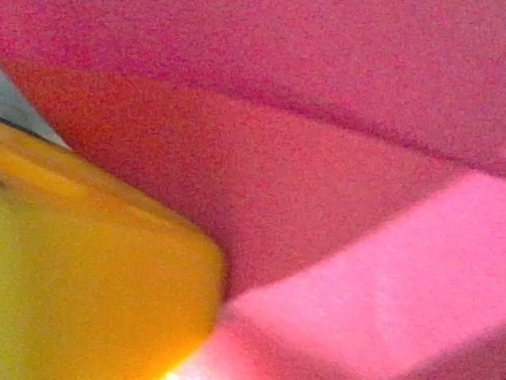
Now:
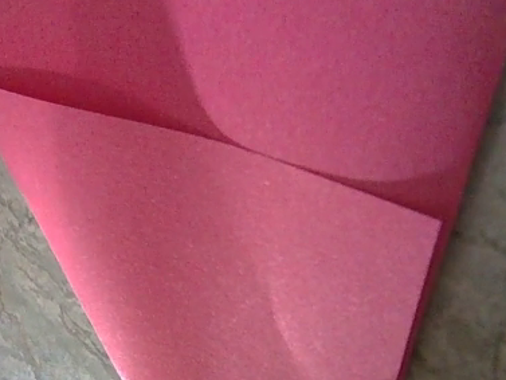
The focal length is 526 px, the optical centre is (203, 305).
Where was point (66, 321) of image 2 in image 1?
hidden
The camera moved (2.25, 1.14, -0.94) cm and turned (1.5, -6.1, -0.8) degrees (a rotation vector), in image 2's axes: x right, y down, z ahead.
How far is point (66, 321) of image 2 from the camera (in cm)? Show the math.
Same point in image 1: hidden, so can't triangulate
Estimated depth ≈ 11.3 cm
